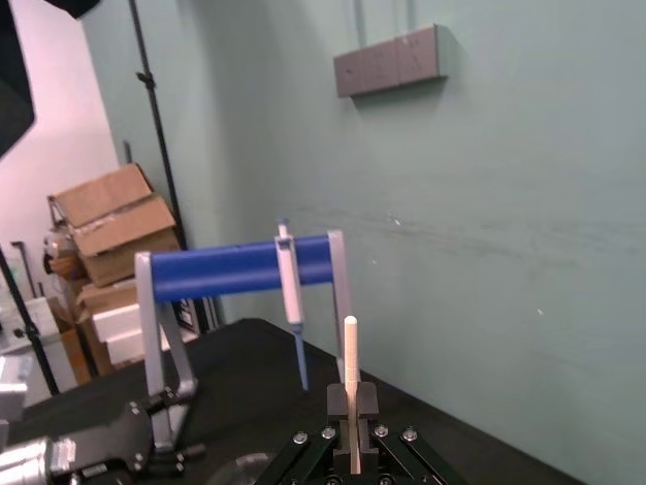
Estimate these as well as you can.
The spot at pixel <525, 31> is at a depth of 25.0 inches.
Judging by eye, the spot at pixel <628, 85> is 21.9 inches from the camera.
In terms of distance to the camera, between the spot at pixel <81, 136> and the spot at pixel <613, 296> the larger belongs to the spot at pixel <81, 136>.
